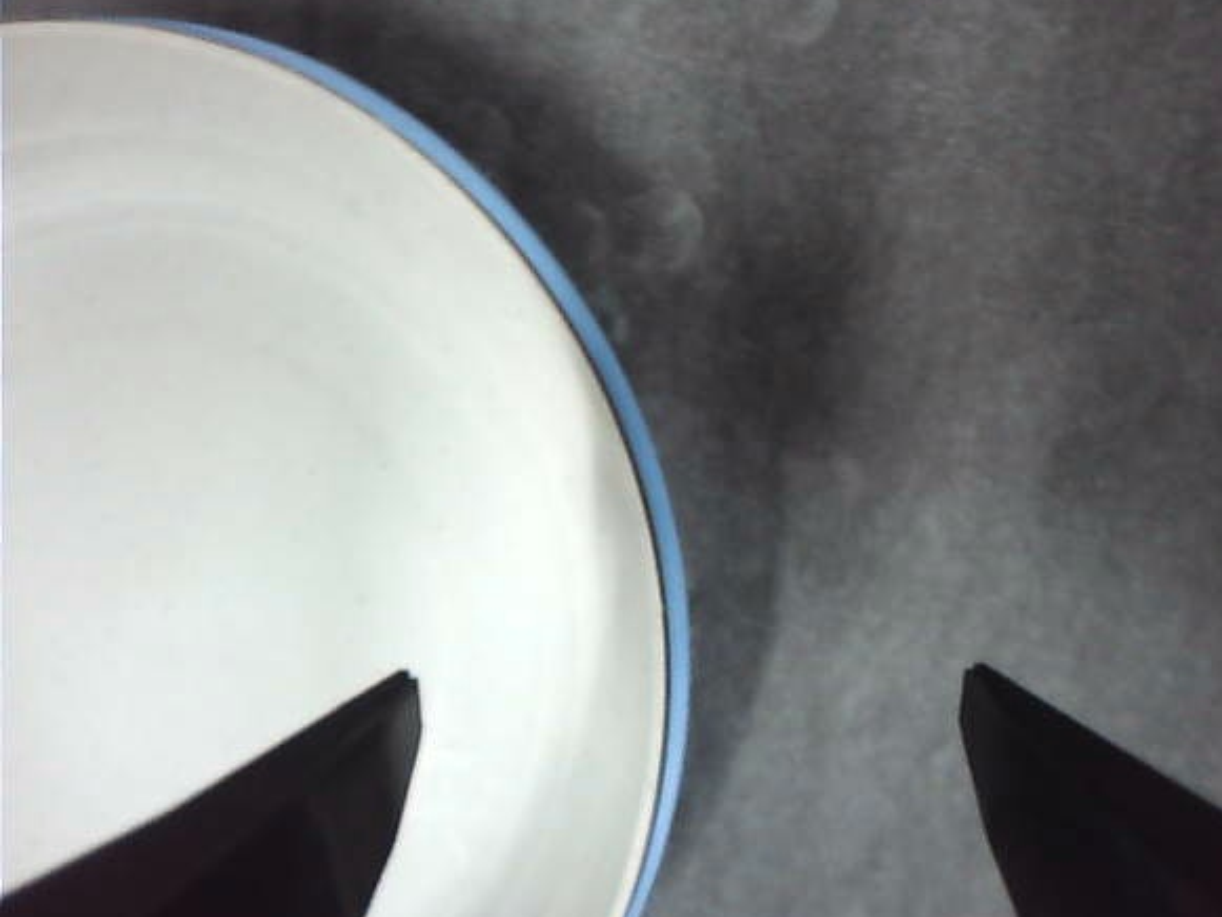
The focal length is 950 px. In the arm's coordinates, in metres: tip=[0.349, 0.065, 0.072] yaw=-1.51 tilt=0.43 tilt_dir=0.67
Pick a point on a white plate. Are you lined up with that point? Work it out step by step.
White plate: at (276, 455)
Going straight down, the gripper lands at: (758, 637)
Error right in the image ≈ -0.086 m
Error up in the image ≈ 0.031 m
Image right, in the arm's axes = (cos(yaw), sin(yaw)) = (cos(-1.51), sin(-1.51)) = (0.061, -0.998)
Image up, in the arm's axes = (-sin(yaw), cos(yaw)) = (0.998, 0.061)
Move = error right × image right + error up × image up = -0.086 × (0.061, -0.998) + 0.031 × (0.998, 0.061) = (0.026, 0.088) m
Target = tip + move = (0.349, 0.065) + (0.026, 0.088) = (0.375, 0.153) m
Length of the move = √(0.026² + 0.088²) = 0.092 m
Lined up (within 0.02 m)? 0.092 ≥ 0.02, so no
